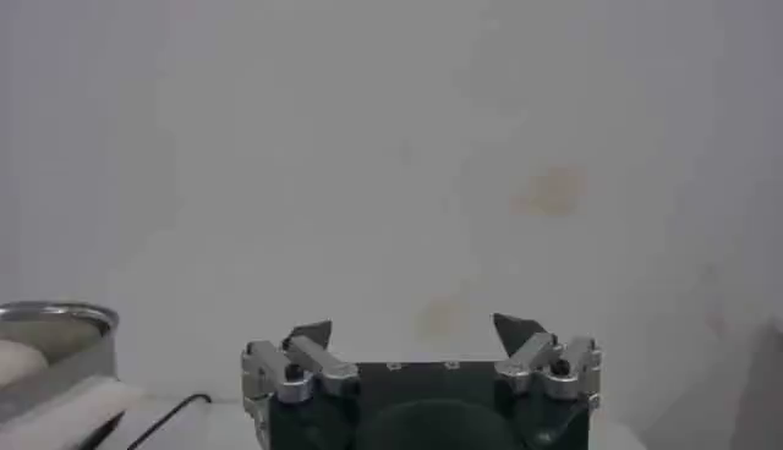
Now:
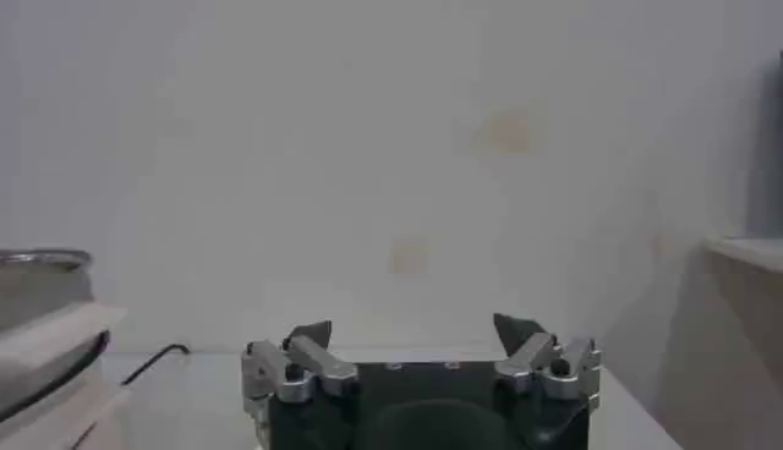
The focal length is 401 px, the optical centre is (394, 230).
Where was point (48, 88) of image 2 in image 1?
[103, 137]
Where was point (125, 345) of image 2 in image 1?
[149, 389]
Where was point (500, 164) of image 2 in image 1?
[542, 228]
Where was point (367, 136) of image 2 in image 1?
[403, 193]
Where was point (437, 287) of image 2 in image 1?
[469, 354]
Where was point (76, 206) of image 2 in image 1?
[117, 248]
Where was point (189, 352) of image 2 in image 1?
[211, 401]
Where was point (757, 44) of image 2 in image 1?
out of view
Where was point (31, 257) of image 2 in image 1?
[62, 310]
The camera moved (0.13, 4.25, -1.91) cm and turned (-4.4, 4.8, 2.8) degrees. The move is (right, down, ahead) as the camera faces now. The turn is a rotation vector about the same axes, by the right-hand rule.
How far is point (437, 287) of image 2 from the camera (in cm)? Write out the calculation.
Match in image 1: (469, 354)
Lens distortion: small
With the camera's turn undone = (469, 354) rotated by (4.4, -4.8, -2.8) degrees = (439, 317)
Disparity in y = 317 − 287 = 30 px
Pixels from centre = 317 − 230 = 87 px
Depth = (focal length × move down − pixels from centre × move ahead) ÷ disparity = (401 × 4.25 − 87 × (-1.91)) ÷ 30 = (1704.25 − (-166.17)) ÷ 30 = 1870.42 ÷ 30 = 62.3 cm
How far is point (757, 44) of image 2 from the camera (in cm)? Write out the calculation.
Match in image 1: out of view, so can't triangulate
Estimated depth ≈ 55.5 cm
